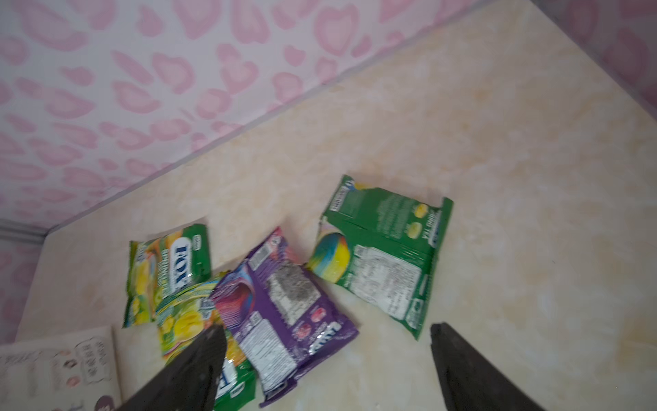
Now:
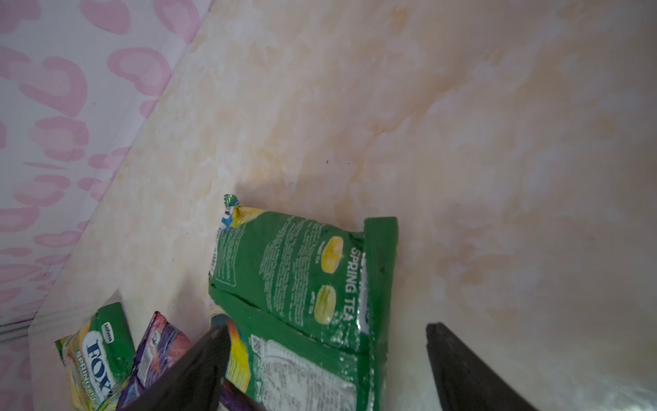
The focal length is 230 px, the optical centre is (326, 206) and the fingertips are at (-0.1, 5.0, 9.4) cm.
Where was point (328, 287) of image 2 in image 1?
[417, 223]
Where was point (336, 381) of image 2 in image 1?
[411, 266]
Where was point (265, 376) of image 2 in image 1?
[358, 269]
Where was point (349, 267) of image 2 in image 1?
[430, 216]
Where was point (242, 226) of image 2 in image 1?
[364, 190]
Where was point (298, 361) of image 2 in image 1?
[388, 257]
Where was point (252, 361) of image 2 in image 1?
[351, 261]
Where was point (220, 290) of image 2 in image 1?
[341, 219]
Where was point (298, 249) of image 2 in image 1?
[402, 205]
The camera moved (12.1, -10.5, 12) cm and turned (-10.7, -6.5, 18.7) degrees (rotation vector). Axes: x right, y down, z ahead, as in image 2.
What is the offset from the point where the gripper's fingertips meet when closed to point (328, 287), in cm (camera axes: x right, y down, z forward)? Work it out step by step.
Match in image 1: (417, 223)
Lens distortion: small
Without the rotation = (417, 223) rotated by (10.7, 6.5, -18.7) degrees = (444, 144)
Parallax in y = 144 - 287 = -143 px
Pixels from centre = 144 - 206 = -62 px
Depth = (focal length * move down - pixels from centre * move ahead) / parallax = (230 * (-10.5) - (-62) * 12) / (-143) = (-2415 - (-744)) / (-143) = -1671 / (-143) = 11.7 cm
Right of the camera ≈ 0.1 cm
Down from the camera ≈ 3.8 cm
From the fingertips = (right, down, depth) - fingertips = (0.1, 3.8, 11.7) - (-0.1, 5.0, 9.4) = (0.2, -1.2, 2.3) cm
Would the fingertips close on that exact spot? no
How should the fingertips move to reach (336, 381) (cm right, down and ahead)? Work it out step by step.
Match in image 1: (411, 266)
Lens distortion: small
Without the rotation = (411, 266) rotated by (10.7, 6.5, -18.7) degrees = (448, 189)
Parallax in y = 189 - 381 = -192 px
Pixels from centre = 189 - 206 = -17 px
Depth = (focal length * move down - pixels from centre * move ahead) / parallax = (230 * (-10.5) - (-17) * 12) / (-192) = (-2415 - (-204)) / (-192) = -2211 / (-192) = 11.5 cm
Right of the camera ≈ 0.5 cm
Down from the camera ≈ 8.2 cm
From the fingertips = (right, down, depth) - fingertips = (0.5, 8.2, 11.5) - (-0.1, 5.0, 9.4) = (0.6, 3.2, 2.1) cm
Would the fingertips close on that exact spot? no
